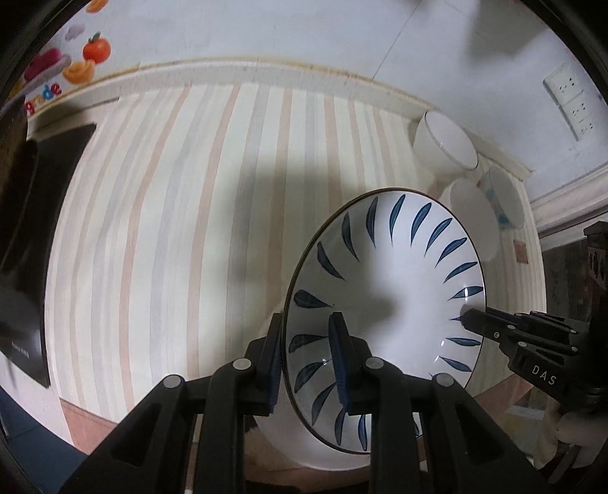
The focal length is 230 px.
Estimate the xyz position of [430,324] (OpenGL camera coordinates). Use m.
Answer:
(0.098, -0.059, -0.154)

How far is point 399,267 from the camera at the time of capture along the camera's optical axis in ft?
0.495

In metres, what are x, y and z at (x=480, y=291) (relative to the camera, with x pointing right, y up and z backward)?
(0.150, -0.036, -0.154)

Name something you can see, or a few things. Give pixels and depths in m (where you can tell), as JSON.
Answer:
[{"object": "striped table", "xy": [171, 212], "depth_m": 0.220}, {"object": "dark cooktop", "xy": [30, 212]}, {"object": "wall socket", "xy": [567, 96]}]

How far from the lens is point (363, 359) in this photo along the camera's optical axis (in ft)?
0.257

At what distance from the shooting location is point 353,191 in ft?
0.894

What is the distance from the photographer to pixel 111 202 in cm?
20.5

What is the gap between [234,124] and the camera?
0.867ft

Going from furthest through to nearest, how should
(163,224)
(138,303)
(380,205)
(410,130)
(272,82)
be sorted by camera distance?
(410,130) → (272,82) → (163,224) → (138,303) → (380,205)

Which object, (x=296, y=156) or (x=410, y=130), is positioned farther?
(x=410, y=130)

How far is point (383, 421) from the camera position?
4.8 centimetres

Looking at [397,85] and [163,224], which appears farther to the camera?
[397,85]

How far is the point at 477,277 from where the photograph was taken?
155 mm

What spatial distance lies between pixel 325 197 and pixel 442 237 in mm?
143

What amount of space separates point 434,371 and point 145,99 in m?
0.496

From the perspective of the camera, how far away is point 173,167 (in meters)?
0.233

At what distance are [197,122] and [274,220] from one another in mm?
177

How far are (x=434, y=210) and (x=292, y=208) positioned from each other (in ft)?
0.481
